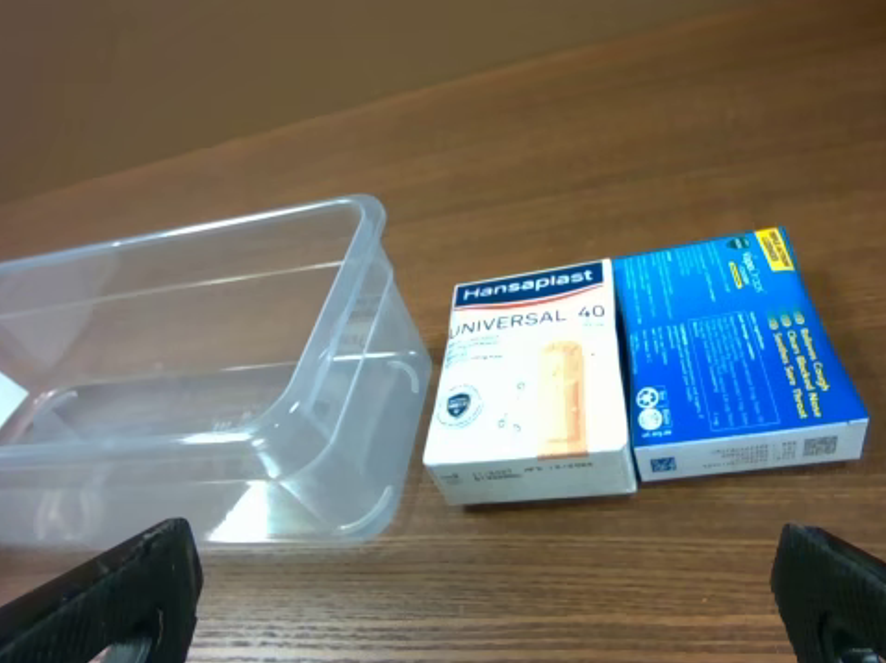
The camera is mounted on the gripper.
Laying a cloth over one half of the frame, left or right, which half leaves the part of the container located at (x=171, y=373) uncovered? Answer: right
Would pulling the blue box located at (x=744, y=404) to the left bring it closer to the centre of the photo? Answer: yes
